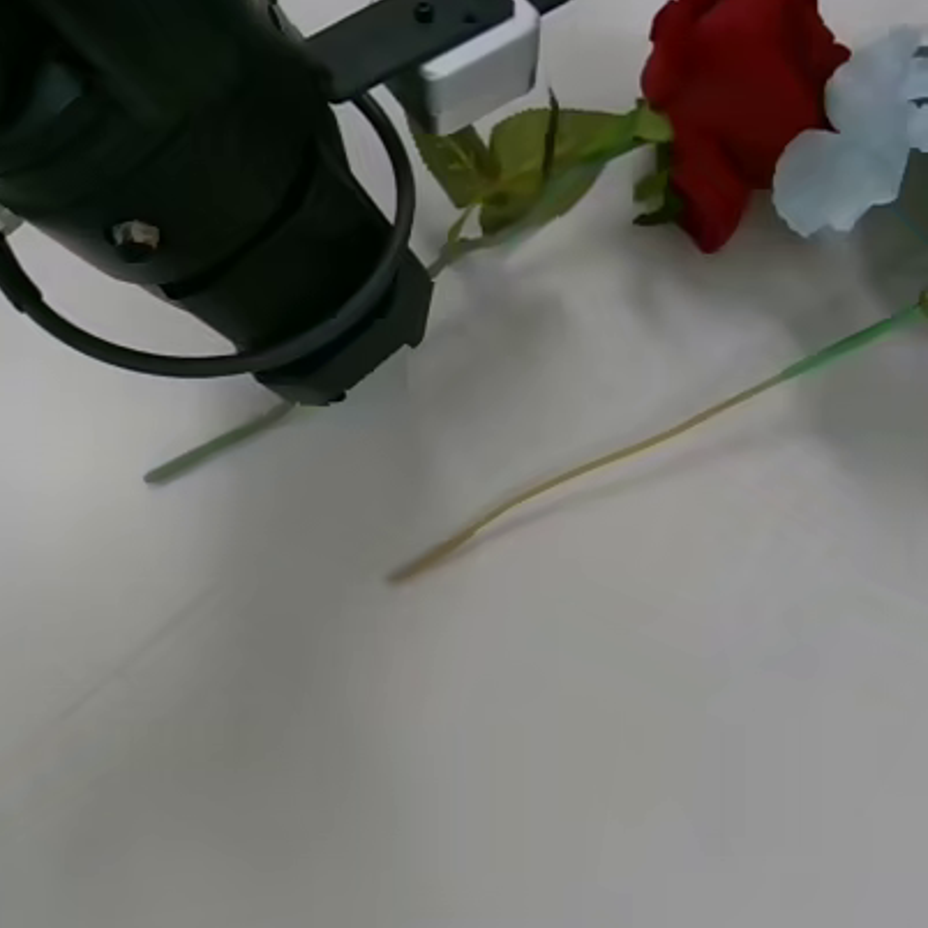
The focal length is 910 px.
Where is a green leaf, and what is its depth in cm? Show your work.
Pixel: (465, 169)
Edge pixels: (432, 170), (480, 138)
Apparent size = √((480 − 432)² + (170 − 138)²) = 58 px
Physical size ≈ 2.1 cm
Depth = focal length × physical size / apparent size = 910 × 2.1 / 58 = 32.9 cm
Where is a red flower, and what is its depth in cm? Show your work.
Pixel: (732, 81)
Edge pixels: (647, 65), (824, 124)
Apparent size = √((824 − 647)² + (124 − 65)²) = 187 px
Physical size ≈ 6.0 cm
Depth = focal length × physical size / apparent size = 910 × 6.0 / 187 = 29.2 cm
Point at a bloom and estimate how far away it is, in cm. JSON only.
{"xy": [876, 107], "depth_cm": 25.8}
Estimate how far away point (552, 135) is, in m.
0.338
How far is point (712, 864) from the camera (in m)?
0.295
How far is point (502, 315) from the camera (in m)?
0.365
